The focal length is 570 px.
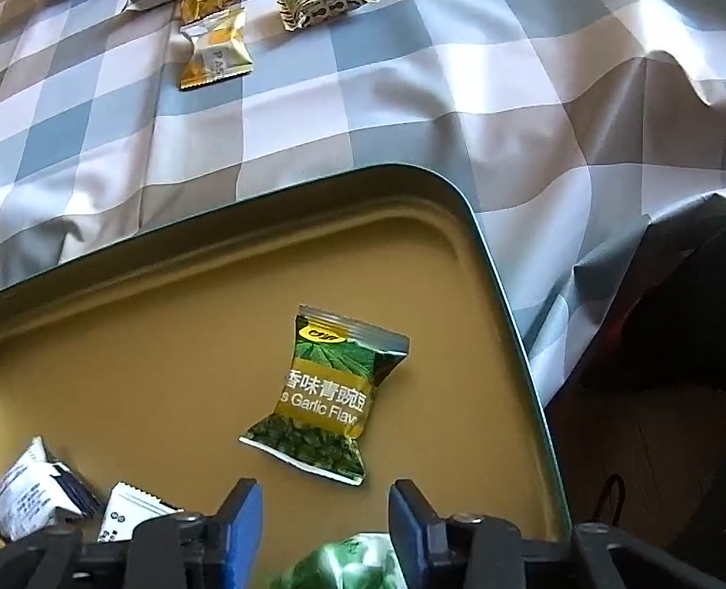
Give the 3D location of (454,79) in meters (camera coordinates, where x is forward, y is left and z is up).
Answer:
(0.323, -0.055, 0.128)

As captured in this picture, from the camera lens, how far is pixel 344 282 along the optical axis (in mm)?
265

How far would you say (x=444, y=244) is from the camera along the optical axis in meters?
0.262

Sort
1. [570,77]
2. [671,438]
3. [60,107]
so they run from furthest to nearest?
1. [671,438]
2. [60,107]
3. [570,77]

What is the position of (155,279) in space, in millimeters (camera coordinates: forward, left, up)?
(282, 106, 9)

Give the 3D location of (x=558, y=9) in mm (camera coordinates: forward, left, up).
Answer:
(348, -136, 200)

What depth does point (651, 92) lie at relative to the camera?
286 millimetres

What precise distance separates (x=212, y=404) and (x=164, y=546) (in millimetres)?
178

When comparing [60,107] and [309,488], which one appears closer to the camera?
[309,488]

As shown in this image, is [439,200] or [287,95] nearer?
[439,200]

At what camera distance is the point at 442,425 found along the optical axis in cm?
22.9

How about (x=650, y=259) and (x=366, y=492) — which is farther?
(x=650, y=259)

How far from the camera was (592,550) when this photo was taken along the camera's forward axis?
3.03 inches

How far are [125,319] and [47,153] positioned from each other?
0.191m

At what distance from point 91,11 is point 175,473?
0.470m

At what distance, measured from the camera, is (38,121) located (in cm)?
40.0

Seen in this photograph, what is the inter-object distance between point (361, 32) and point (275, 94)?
7.6 centimetres

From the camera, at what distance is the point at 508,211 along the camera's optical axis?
0.939 feet

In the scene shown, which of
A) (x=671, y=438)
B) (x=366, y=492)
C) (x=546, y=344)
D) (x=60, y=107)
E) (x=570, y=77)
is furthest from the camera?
(x=671, y=438)

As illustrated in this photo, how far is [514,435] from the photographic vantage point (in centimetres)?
21.8

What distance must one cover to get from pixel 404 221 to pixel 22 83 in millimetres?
405

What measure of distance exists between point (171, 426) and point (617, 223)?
24.1 cm

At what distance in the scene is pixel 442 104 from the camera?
0.315 meters
